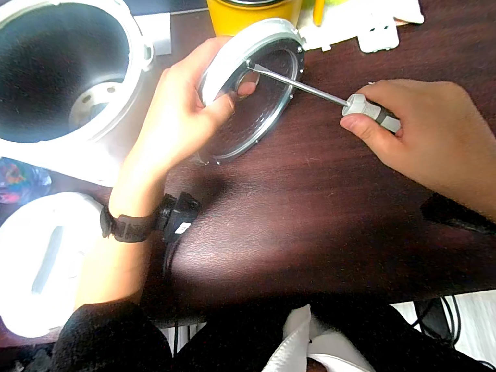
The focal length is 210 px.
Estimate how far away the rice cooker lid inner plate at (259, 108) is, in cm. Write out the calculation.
Opposite edges: (292, 23), (200, 160)
Physical size ≈ 21.7 cm
Size in the image = √((292 - 200)² + (160 - 23)²) = 165 px
Depth = focal length × physical size / size in the image = 210 × 21.7 / 165 = 27.6 cm
